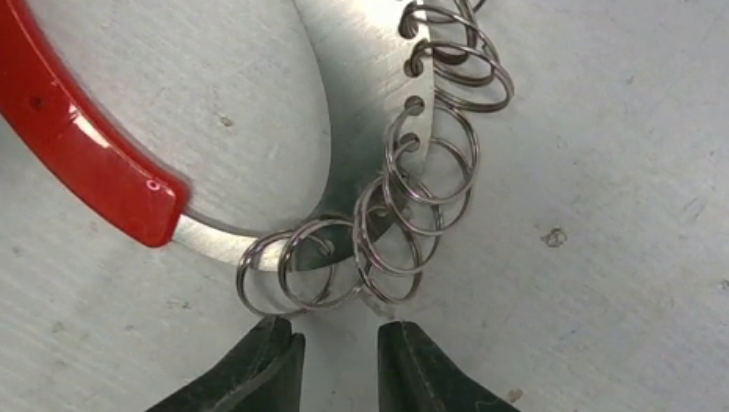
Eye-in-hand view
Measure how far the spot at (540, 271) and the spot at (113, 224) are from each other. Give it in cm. Approximately 10.1 centimetres.
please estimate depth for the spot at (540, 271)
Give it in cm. Approximately 16.4 centimetres.
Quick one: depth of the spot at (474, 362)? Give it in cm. Approximately 16.8 centimetres.
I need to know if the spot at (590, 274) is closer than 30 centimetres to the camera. Yes.
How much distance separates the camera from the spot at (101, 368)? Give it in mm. Approximately 167 millimetres.
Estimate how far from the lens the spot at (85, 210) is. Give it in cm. Approximately 15.9 centimetres.
